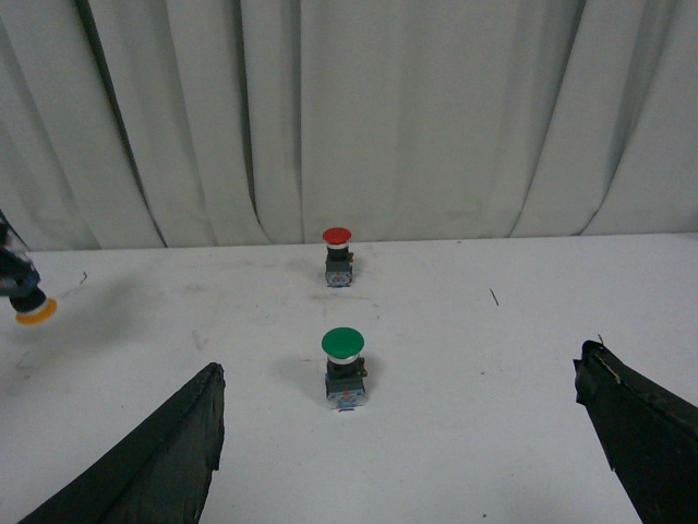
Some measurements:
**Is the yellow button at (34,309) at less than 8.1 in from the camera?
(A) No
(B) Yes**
(A)

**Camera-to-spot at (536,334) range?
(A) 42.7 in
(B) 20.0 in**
(B)

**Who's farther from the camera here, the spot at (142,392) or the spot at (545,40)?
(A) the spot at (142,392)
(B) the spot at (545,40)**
(B)

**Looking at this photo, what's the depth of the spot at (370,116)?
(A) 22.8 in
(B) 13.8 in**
(A)

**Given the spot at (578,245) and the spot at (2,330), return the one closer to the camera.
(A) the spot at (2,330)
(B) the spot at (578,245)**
(A)

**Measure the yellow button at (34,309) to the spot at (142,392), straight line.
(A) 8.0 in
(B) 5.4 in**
(B)

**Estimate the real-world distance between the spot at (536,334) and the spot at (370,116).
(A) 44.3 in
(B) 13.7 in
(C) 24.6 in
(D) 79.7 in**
(B)

